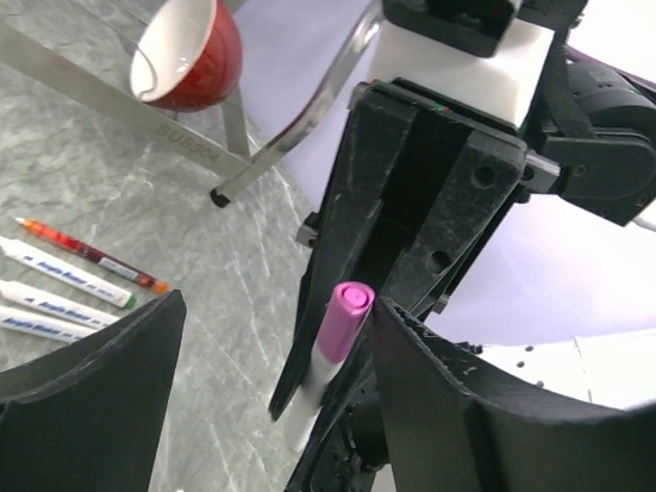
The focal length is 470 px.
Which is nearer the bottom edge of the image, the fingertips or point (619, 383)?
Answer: Point (619, 383) is nearer the bottom of the image than the fingertips.
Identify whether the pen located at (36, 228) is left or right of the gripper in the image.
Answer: Left, no doubt.
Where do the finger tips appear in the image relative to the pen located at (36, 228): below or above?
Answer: The finger tips appear below the pen located at (36, 228) in the image.
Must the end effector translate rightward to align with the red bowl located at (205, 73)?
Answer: No.
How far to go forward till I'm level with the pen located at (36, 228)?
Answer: Approximately 13.1 centimetres.
